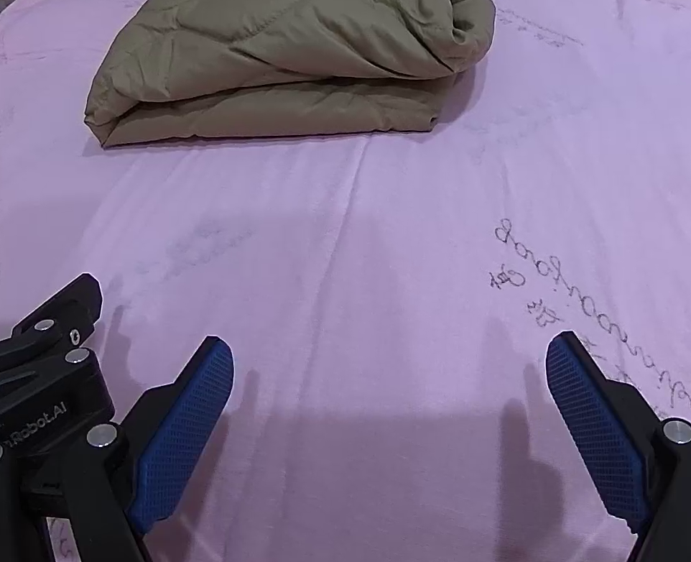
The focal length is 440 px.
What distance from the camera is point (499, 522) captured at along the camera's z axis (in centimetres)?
10.9

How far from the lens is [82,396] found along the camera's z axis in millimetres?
100

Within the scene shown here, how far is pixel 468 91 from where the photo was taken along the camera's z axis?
25.3 cm

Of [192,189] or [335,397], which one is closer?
[335,397]

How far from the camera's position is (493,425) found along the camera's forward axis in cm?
12.8

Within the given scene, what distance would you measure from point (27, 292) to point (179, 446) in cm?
17.8

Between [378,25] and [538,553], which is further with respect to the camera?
[378,25]

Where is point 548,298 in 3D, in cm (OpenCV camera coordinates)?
(7.4, 0.8, 15.2)

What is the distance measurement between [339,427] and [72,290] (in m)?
0.108

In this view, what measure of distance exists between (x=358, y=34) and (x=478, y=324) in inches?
6.00

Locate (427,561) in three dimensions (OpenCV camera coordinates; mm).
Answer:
(20, 80, 106)

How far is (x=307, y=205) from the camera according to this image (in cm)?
20.4

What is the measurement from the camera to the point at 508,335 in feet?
0.481

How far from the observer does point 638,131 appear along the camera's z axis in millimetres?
204

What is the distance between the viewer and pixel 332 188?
0.209m

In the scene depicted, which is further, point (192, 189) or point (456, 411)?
point (192, 189)

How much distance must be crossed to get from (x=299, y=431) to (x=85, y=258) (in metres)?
0.152

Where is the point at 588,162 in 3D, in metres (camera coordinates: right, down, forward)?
(0.122, -0.058, 0.194)

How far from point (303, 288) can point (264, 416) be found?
0.054 meters

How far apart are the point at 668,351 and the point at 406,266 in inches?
4.17

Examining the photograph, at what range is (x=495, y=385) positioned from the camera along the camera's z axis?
0.136 metres

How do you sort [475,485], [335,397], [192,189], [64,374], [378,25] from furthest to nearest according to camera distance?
[192,189] > [378,25] > [335,397] > [475,485] > [64,374]

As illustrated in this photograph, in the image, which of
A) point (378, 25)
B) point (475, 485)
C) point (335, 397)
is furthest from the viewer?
point (378, 25)
